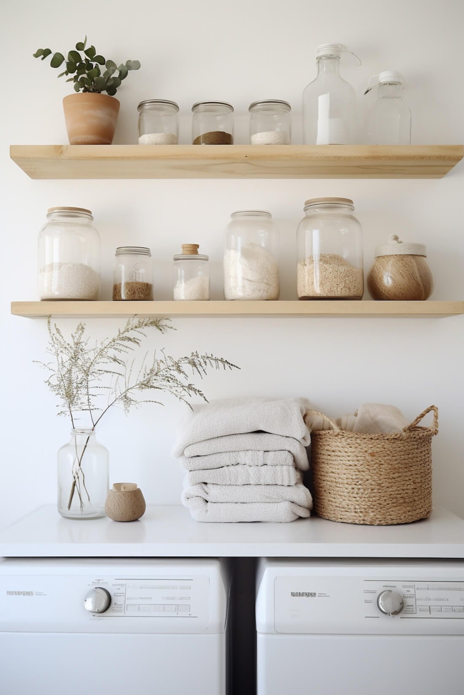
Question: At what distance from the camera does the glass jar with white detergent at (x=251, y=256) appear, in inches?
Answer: 89.5 in

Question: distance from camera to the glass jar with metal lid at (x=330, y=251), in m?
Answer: 2.270 m

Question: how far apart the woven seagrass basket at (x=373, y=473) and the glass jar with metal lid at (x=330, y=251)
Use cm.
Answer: 55.9 cm

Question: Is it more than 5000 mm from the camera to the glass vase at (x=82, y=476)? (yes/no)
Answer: no

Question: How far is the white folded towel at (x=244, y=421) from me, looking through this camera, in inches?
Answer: 85.6 in

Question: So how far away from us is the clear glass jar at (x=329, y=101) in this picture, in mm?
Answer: 2332 mm

